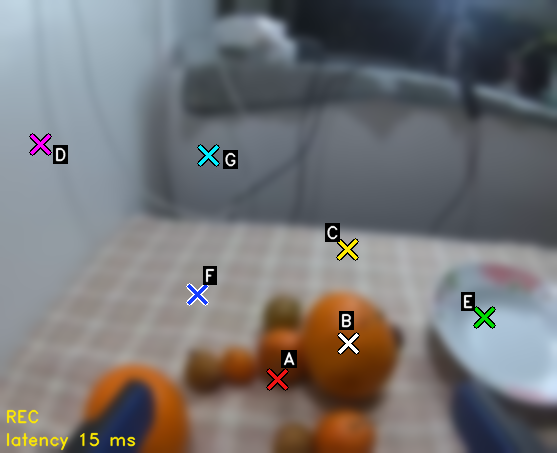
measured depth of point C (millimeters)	402
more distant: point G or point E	point G
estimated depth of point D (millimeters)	294
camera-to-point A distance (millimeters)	235
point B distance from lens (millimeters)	201
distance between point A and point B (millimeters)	67
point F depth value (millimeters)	331
